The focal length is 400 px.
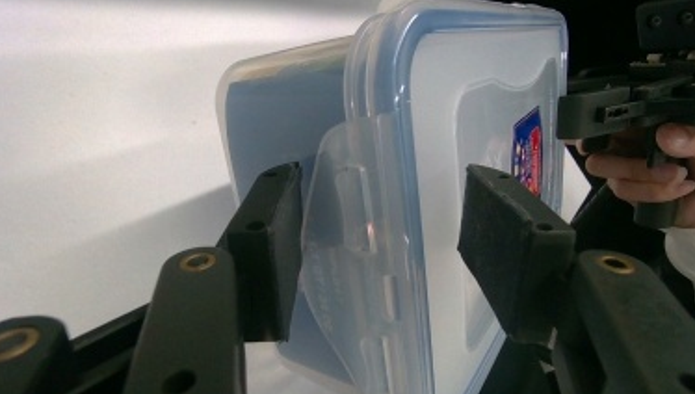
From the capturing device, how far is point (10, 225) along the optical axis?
0.127 m

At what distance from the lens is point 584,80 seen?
0.261 m

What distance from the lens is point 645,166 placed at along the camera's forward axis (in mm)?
241

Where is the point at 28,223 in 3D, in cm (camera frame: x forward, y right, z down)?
(13.0, -10.2, 0.9)

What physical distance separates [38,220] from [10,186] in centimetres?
1.3

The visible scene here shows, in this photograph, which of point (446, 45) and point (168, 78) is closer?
point (446, 45)

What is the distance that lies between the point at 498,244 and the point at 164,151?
0.145m

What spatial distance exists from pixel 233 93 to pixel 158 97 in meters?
0.088

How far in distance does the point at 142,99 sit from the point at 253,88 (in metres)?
0.093

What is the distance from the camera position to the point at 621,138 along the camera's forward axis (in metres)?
0.256

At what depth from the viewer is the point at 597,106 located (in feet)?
0.678

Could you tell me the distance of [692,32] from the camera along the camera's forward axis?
237mm

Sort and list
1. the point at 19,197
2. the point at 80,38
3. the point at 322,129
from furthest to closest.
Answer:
the point at 80,38 → the point at 19,197 → the point at 322,129

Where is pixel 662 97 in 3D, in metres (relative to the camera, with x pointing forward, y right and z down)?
(0.210, 0.168, -0.053)

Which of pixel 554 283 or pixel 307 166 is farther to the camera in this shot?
pixel 307 166

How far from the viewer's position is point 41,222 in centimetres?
13.3

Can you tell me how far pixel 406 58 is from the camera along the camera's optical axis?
0.081m

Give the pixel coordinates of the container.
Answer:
(446, 105)
